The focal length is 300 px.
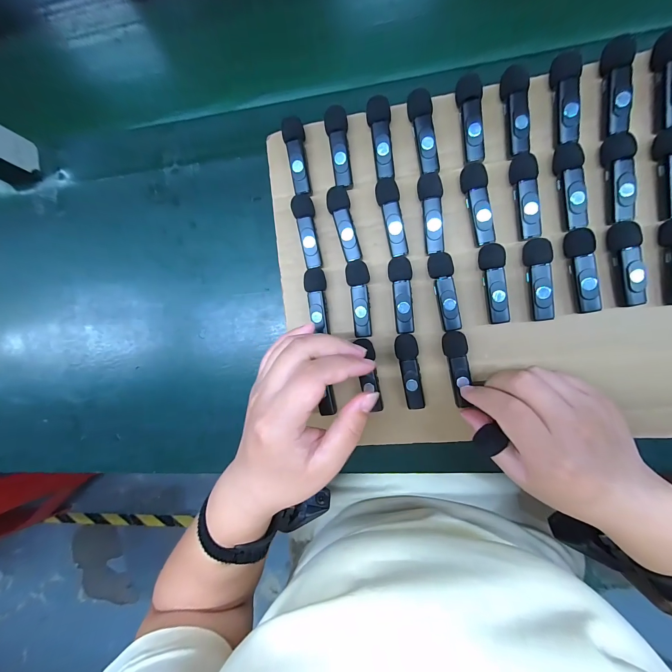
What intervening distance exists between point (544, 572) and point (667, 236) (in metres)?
0.261

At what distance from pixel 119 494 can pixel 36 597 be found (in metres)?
0.558

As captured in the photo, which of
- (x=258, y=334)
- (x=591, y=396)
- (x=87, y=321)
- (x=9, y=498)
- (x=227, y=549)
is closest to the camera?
(x=591, y=396)

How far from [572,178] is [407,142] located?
0.131 meters

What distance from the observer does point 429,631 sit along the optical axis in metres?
0.169

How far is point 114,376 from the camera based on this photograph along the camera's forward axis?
1.197 feet

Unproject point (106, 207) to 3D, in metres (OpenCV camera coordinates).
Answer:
(-0.272, -0.153, 0.354)

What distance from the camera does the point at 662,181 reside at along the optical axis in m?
0.226

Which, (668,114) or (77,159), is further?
(77,159)

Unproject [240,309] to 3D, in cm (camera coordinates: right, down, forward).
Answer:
(-10.8, -3.0, 33.8)

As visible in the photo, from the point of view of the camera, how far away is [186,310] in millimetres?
351

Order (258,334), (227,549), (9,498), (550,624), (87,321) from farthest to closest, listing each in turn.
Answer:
1. (9,498)
2. (87,321)
3. (258,334)
4. (227,549)
5. (550,624)

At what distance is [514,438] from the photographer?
19.8 centimetres

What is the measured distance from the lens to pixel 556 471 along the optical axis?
0.186 metres

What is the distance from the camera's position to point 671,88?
216 mm

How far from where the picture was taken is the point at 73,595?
47.95 inches

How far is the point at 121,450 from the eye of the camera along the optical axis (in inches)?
14.42

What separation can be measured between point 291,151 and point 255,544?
331mm

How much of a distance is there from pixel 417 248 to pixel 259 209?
0.182 metres

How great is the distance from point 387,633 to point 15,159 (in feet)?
1.798

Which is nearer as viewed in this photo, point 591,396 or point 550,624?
point 550,624

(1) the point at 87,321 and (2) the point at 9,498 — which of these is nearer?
(1) the point at 87,321

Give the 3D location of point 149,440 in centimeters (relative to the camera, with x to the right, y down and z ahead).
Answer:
(-22.7, 12.7, 36.3)
